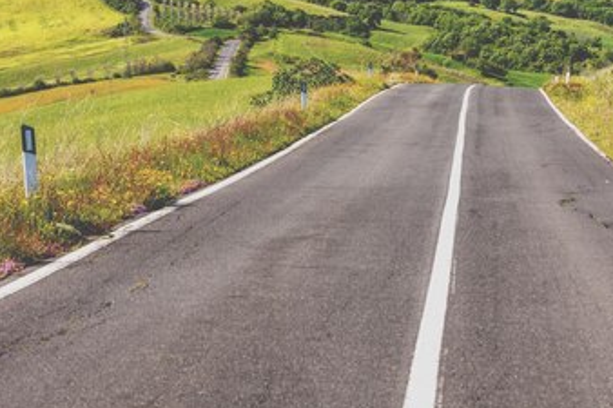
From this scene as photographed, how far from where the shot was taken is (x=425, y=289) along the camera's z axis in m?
6.33

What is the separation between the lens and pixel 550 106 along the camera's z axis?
3088 cm

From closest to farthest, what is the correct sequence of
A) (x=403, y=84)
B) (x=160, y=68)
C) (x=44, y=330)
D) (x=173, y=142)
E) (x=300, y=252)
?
1. (x=44, y=330)
2. (x=300, y=252)
3. (x=173, y=142)
4. (x=403, y=84)
5. (x=160, y=68)

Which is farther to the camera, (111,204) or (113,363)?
(111,204)

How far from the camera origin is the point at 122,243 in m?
8.03

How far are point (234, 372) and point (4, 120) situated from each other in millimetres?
50298

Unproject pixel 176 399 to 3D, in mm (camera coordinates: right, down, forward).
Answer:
(-679, 1041, 4325)

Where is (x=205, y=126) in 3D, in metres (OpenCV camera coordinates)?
(-2.16, -1.71, 16.99)

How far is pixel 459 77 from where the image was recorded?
6935 centimetres

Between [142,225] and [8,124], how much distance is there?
140 feet

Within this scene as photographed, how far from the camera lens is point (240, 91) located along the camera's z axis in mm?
45951

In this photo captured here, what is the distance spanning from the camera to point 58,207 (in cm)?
874

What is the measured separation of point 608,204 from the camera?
10.3 metres

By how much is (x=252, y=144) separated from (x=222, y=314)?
1026 cm

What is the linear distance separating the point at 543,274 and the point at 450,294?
1154mm

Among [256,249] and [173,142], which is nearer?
[256,249]

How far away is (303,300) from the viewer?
6.05m

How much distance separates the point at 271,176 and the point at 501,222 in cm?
469

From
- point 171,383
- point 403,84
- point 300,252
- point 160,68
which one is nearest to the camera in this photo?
point 171,383

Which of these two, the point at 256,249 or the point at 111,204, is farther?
the point at 111,204

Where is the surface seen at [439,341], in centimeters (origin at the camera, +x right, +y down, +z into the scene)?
(89, 91, 509)

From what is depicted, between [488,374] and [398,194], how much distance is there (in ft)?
21.7

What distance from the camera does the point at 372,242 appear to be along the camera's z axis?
8066mm
